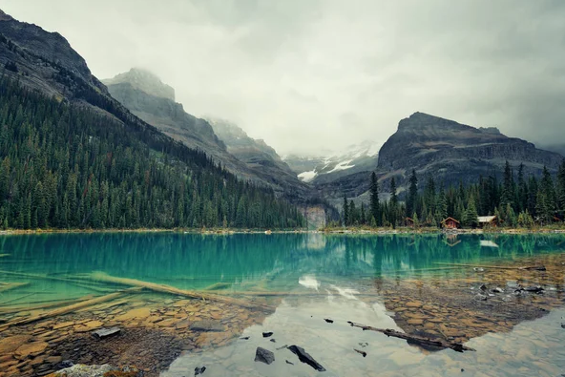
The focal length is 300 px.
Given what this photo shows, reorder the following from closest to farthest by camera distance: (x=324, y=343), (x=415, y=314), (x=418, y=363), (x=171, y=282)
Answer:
(x=418, y=363) < (x=324, y=343) < (x=415, y=314) < (x=171, y=282)

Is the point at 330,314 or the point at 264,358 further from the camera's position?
the point at 330,314

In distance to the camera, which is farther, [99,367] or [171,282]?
[171,282]

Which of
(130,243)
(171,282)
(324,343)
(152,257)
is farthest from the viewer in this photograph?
(130,243)

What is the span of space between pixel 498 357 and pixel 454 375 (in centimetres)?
264

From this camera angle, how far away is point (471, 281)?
2624 centimetres

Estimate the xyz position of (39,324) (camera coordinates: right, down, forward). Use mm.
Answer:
(-12333, 6956, 15100)

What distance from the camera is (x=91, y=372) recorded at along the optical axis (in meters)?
9.05

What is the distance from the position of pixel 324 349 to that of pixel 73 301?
17.2m

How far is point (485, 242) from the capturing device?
226ft

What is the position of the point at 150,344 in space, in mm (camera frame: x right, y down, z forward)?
(-5842, 6898, 13140)

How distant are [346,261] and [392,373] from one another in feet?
121

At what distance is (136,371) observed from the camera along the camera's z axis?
32.1 feet

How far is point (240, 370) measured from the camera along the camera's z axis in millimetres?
10907

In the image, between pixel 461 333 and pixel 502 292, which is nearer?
pixel 461 333

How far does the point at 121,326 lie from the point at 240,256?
38.8 m

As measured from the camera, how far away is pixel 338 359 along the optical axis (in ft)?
39.2

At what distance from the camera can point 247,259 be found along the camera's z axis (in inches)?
1955

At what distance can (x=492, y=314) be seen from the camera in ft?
54.6

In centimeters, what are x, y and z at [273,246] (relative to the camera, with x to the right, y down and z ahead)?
(-243, 1572, 7963)

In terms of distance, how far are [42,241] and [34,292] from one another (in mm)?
56824

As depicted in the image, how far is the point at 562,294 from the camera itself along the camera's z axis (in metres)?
20.7

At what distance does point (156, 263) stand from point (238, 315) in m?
27.9
